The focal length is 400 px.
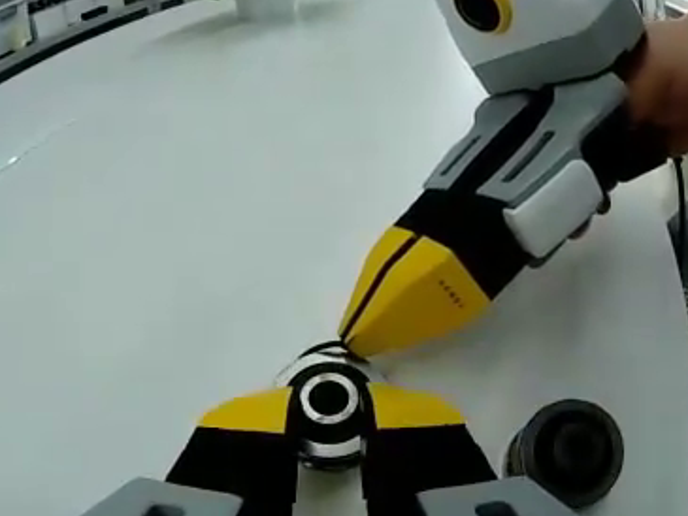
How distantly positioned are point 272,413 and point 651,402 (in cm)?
15.6

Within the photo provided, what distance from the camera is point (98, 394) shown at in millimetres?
144

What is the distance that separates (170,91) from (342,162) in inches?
10.46

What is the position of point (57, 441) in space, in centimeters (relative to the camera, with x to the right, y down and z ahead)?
(-12.0, 8.4, 12.5)

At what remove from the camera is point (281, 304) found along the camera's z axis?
181mm

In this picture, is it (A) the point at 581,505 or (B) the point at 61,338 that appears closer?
(A) the point at 581,505

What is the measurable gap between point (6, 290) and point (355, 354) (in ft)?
0.71

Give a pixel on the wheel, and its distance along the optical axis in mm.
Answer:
[327, 402], 131 mm

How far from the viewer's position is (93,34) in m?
1.91

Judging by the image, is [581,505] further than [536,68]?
No

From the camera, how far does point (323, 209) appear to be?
0.23 meters

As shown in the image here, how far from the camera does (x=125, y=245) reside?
8.33 inches

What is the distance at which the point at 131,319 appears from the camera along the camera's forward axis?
0.17m

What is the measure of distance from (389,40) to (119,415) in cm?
54.0

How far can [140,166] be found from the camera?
276 mm

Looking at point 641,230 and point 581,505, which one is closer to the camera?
point 581,505

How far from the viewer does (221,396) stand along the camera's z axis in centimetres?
14.8

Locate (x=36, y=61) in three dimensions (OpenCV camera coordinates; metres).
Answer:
(-1.889, -1.118, 1.668)
